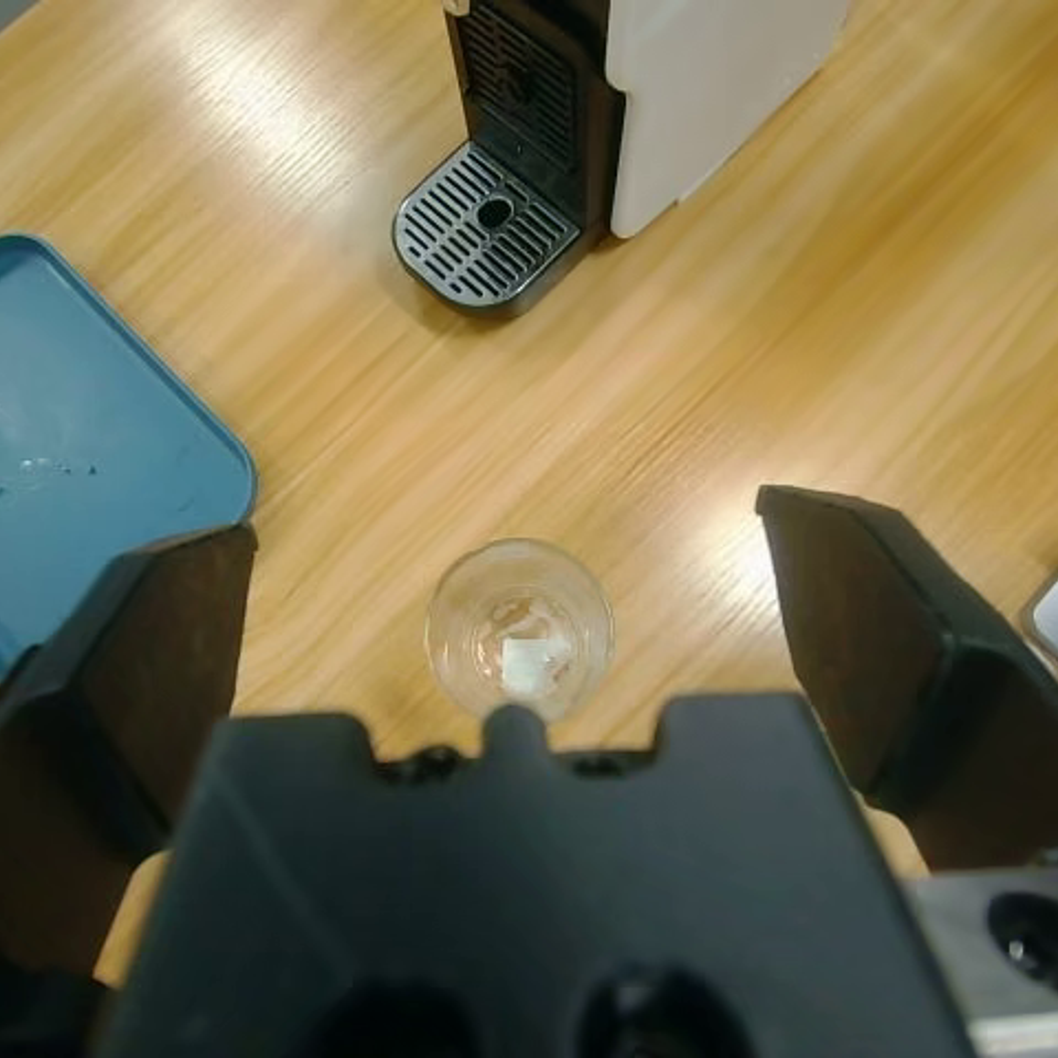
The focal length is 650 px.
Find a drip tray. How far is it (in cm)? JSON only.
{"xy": [481, 236], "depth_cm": 34.0}
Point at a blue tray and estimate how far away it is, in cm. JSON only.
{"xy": [12, 435], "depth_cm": 36.1}
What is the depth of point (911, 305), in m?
0.345
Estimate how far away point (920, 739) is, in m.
0.082
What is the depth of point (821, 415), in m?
0.337
